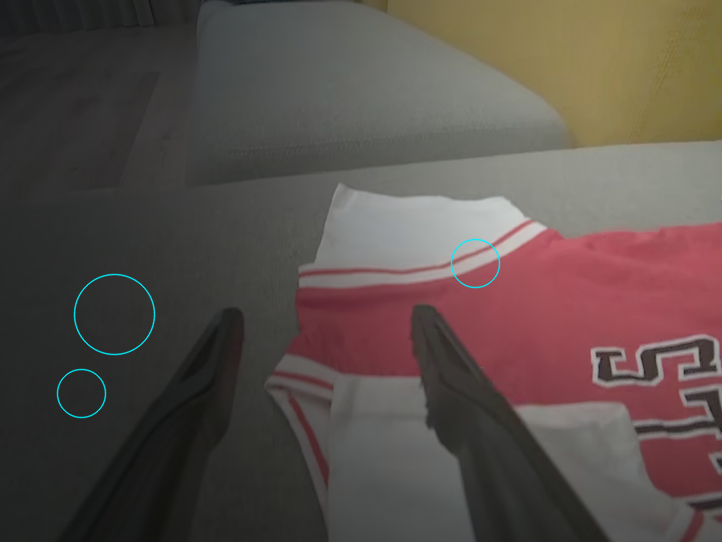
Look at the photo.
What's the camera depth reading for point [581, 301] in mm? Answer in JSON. {"estimate_mm": 246}
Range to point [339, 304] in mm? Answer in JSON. {"estimate_mm": 237}
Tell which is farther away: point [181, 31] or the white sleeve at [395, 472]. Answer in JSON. {"estimate": "point [181, 31]"}
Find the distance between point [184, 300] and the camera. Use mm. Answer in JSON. {"estimate_mm": 243}
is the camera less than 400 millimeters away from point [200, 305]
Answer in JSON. {"estimate": true}
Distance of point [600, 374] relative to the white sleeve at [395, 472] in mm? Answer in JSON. {"estimate_mm": 115}
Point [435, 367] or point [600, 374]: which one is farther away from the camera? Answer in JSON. {"estimate": "point [600, 374]"}
